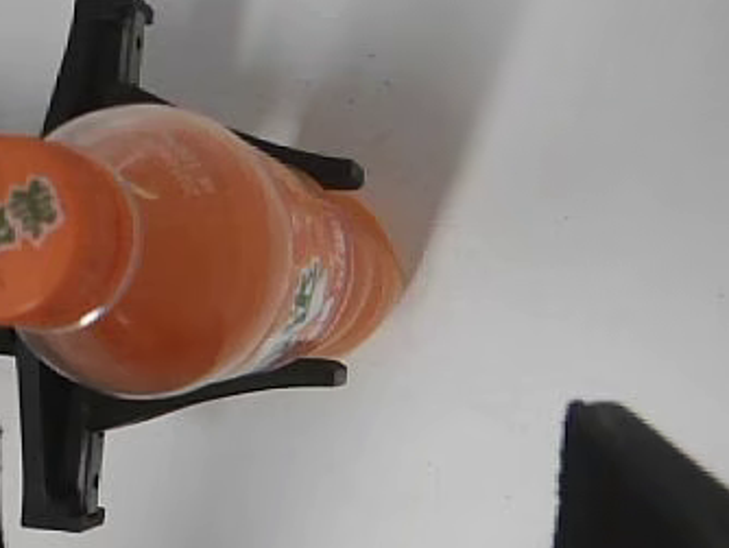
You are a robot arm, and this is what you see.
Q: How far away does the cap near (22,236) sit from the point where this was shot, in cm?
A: 16.7
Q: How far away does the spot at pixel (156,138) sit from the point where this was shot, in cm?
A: 20.6
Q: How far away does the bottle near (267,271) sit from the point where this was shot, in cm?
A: 22.2
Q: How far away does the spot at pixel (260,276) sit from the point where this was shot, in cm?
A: 22.0
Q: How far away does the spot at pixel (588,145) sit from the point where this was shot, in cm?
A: 37.2
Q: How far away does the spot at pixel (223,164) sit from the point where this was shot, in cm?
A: 21.5
